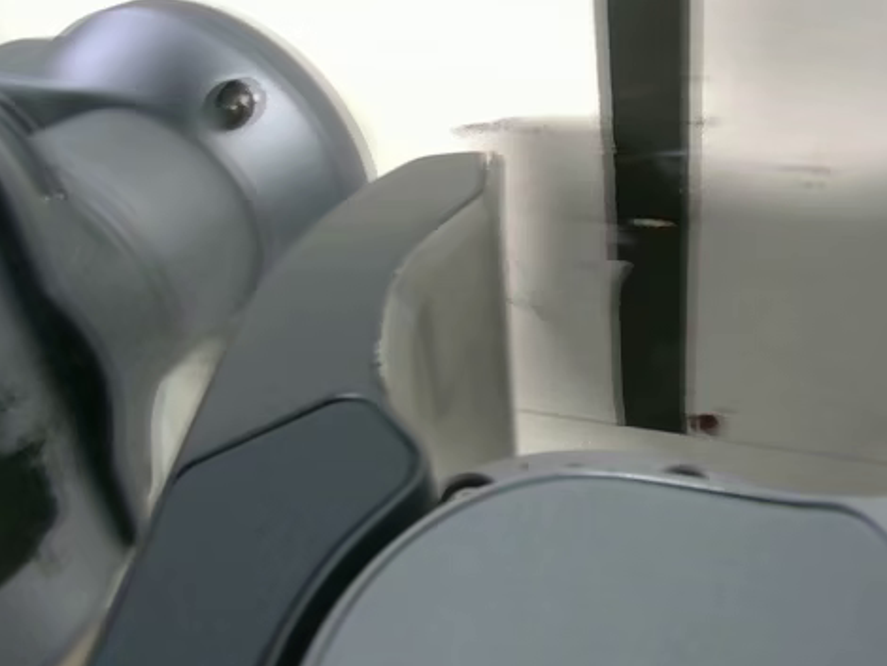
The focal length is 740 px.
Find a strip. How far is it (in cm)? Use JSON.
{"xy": [646, 138], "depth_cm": 17.0}
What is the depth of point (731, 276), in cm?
18.2
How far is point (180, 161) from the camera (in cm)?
17.6
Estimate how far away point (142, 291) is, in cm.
15.8
